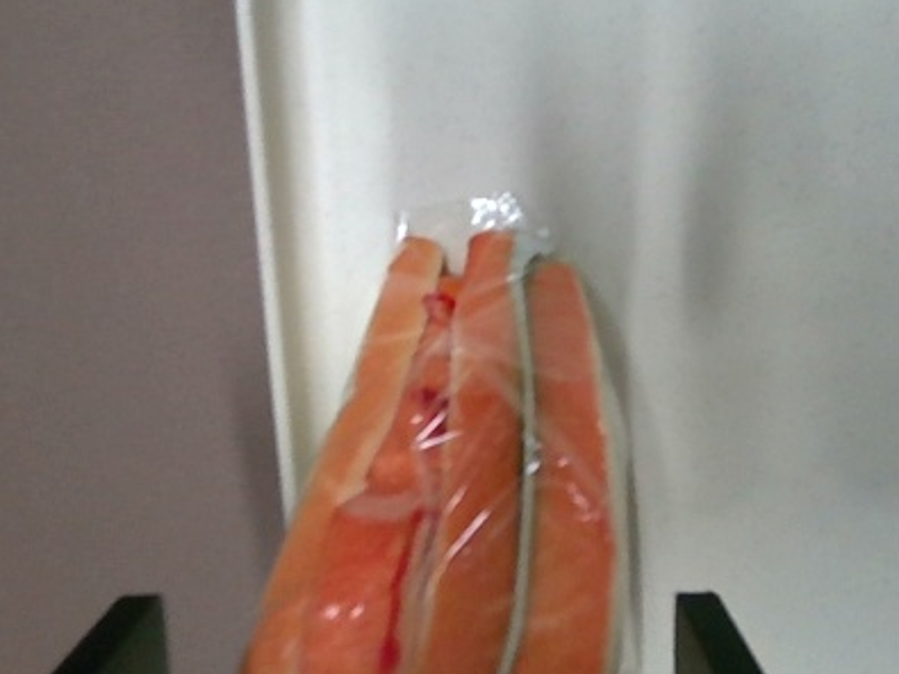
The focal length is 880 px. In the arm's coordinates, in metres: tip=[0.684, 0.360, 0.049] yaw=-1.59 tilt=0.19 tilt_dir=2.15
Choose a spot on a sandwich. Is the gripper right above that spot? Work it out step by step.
Sandwich: pixel (449, 577)
Going straight down, the gripper lands at: (428, 603)
Error right in the image: about 0.009 m
Error up in the image: about 0.020 m
Image right, in the arm's axes = (cos(yaw), sin(yaw)) = (cos(-1.59), sin(-1.59)) = (-0.019, -1.000)
Image up, in the arm's axes = (-sin(yaw), cos(yaw)) = (1.000, -0.019)
Move = error right * image right + error up * image up = 0.009 * (-0.019, -1.000) + 0.020 * (1.000, -0.019) = (0.020, -0.009) m
Target = tip + move = (0.684, 0.360) + (0.020, -0.009) = (0.704, 0.351) m
Length of the move = sqrt(0.020^2 + (-0.009)^2) = 0.022 m
Lined up (within 0.02 m)? 0.022 >= 0.02, so no
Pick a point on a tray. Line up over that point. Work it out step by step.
Tray: pixel (838, 210)
Going straight down, the gripper lands at: (428, 603)
Error right in the image: about 0.076 m
Error up in the image: about 0.062 m
Image right, in the arm's axes = (cos(yaw), sin(yaw)) = (cos(-1.59), sin(-1.59)) = (-0.019, -1.000)
Image up, in the arm's axes = (-sin(yaw), cos(yaw)) = (1.000, -0.019)
Move = error right * image right + error up * image up = 0.076 * (-0.019, -1.000) + 0.062 * (1.000, -0.019) = (0.061, -0.077) m
Target = tip + move = (0.684, 0.360) + (0.061, -0.077) = (0.745, 0.283) m
Length of the move = sqrt(0.061^2 + (-0.077)^2) = 0.098 m
Lined up before moving (within 0.02 m)? 0.098 >= 0.02, so no
